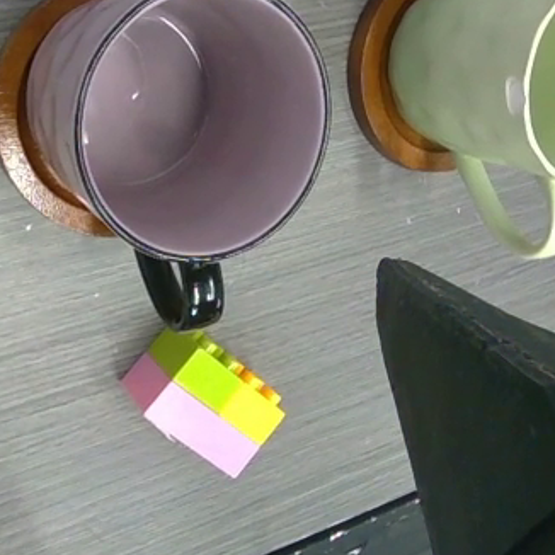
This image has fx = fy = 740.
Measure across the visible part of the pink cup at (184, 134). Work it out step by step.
Actual span ≈ 9.0 cm
Edge pixels: (88, 207), (312, 40)
Apparent span = √((312 − 88)² + (207 − 40)²) = 279 px
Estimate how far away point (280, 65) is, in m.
0.26
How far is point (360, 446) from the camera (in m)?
0.42
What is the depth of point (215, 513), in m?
0.39
